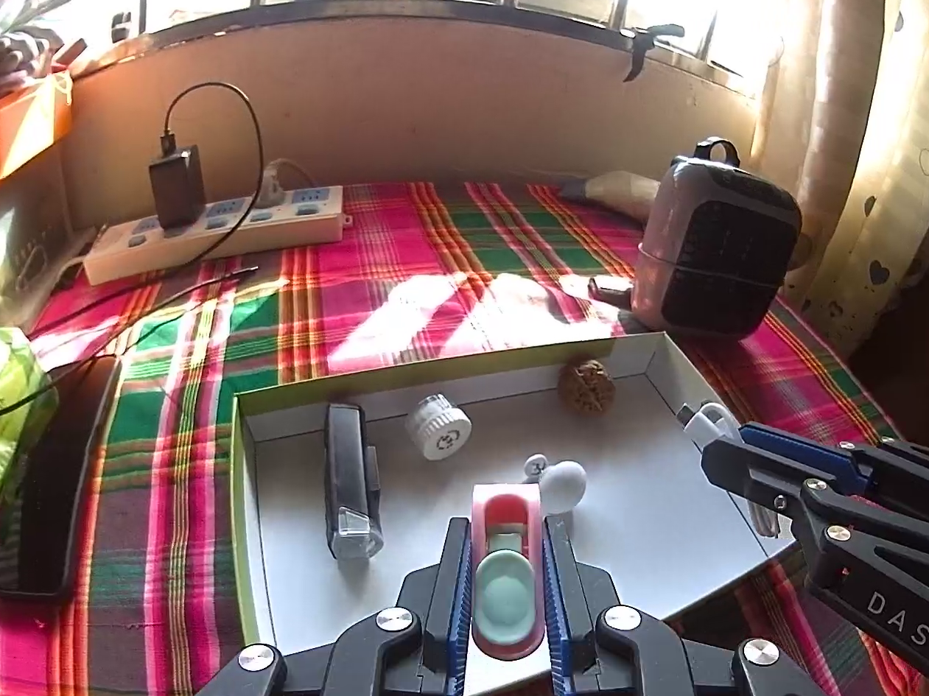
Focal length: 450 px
Query: will need to grip the white round cap, how wide is it
Tell me briefly.
Result: In reality, the white round cap is 2.9 cm wide.
Query: Now determine: the shallow white box or the plaid cloth, which is farther from the camera? Use a full sentence.
Result: Of the two, the shallow white box and the plaid cloth, the farther is the plaid cloth.
Query: Please work out how wide the walnut is. Use a full sentence.
Result: The physical width of the walnut comes out to 2.9 cm.
